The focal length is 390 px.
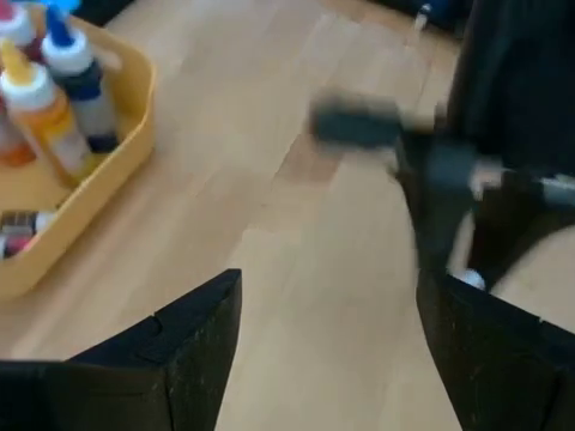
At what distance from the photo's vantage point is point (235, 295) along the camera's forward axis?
9.6cm

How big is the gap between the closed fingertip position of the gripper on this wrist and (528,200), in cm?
14.3

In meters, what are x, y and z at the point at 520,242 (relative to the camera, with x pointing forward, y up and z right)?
(0.193, -0.013, 0.116)

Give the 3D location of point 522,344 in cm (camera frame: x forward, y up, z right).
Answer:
(6.4, -2.1, 3.9)

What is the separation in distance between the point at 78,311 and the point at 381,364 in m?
0.215

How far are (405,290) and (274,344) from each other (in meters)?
0.194

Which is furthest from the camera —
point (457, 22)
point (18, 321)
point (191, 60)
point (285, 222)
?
point (457, 22)

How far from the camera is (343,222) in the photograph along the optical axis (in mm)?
332

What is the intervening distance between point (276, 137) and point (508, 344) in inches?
12.65

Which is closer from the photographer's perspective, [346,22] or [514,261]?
[514,261]

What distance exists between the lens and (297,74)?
1.365 ft

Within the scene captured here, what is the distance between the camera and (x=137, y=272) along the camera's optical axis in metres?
0.283

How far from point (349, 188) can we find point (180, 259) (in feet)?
0.522

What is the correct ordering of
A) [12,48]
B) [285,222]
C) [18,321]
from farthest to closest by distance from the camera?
[285,222]
[18,321]
[12,48]

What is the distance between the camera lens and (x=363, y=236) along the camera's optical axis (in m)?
0.328

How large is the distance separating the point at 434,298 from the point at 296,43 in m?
0.418

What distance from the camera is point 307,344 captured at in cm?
27.5

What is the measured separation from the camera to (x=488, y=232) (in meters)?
0.216

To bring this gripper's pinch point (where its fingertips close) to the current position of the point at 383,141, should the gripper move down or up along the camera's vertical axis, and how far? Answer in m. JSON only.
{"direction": "up", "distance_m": 0.051}

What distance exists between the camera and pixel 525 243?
0.631ft

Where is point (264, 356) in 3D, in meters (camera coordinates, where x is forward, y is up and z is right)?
(0.267, -0.097, -0.016)

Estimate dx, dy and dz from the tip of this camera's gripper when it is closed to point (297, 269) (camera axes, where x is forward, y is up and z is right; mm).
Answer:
(194, -23, -1)

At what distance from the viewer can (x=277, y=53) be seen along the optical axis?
0.429 metres

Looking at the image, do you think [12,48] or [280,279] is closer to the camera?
[12,48]

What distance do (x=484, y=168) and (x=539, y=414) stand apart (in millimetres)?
138

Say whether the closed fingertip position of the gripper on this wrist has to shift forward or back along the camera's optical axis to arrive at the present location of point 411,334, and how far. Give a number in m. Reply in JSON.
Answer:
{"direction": "back", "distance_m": 0.017}

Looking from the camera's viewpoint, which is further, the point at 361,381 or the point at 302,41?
the point at 302,41
